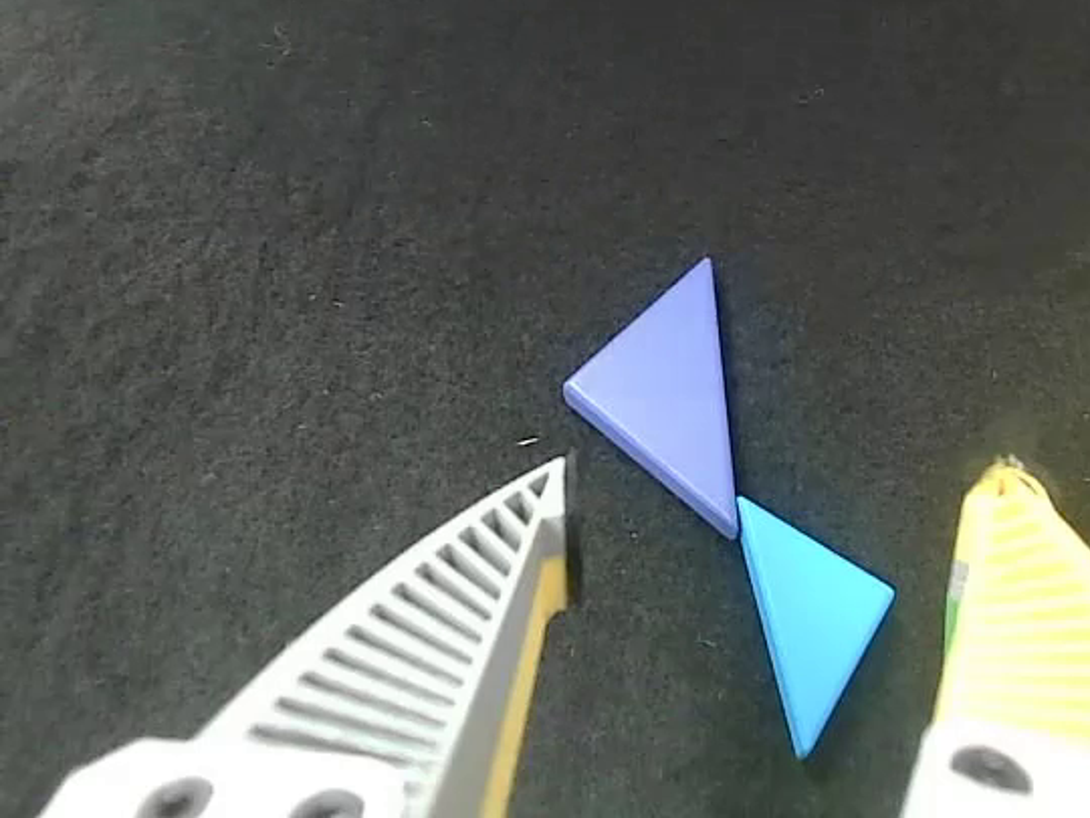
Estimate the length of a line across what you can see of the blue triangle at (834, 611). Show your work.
Real size ≈ 2.5 cm
Opposite edges: (764, 630), (893, 596)
Apparent size = √((893 - 764)² + (630 - 596)²) = 133 px
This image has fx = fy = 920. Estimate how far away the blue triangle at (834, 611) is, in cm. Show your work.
Depth = focal length · real size / apparent size = 920 · 2.5 / 133 = 17.3 cm
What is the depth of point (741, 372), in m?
0.206
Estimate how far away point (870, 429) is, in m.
0.198
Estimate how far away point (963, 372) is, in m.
0.204
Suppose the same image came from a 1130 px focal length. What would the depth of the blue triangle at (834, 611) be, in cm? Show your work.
Depth = focal length · real size / apparent size = 1130 · 2.5 / 133 = 21.2 cm
